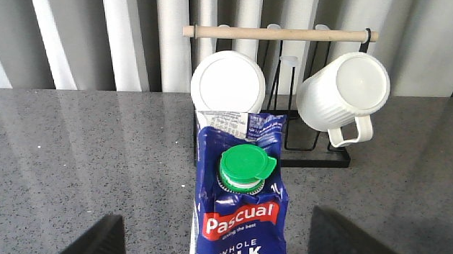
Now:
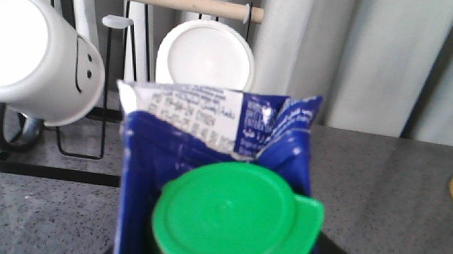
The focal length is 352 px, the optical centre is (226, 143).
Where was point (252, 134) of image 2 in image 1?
moved
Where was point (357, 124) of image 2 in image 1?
[418, 92]
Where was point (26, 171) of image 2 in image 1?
hidden
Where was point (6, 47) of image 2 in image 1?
[232, 92]
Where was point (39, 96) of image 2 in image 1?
hidden
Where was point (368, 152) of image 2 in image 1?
[434, 115]
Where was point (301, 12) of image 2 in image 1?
[377, 14]
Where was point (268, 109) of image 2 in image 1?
moved
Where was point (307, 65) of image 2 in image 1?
[381, 53]
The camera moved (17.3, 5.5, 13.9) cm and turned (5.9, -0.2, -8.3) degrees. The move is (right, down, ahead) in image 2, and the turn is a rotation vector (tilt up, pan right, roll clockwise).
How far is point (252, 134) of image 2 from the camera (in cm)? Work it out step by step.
In image 1: it moved, so can't triangulate
Estimated depth ~ 9.2 cm
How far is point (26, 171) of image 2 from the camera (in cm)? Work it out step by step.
In image 1: hidden, so can't triangulate
Estimated depth ~ 35.1 cm
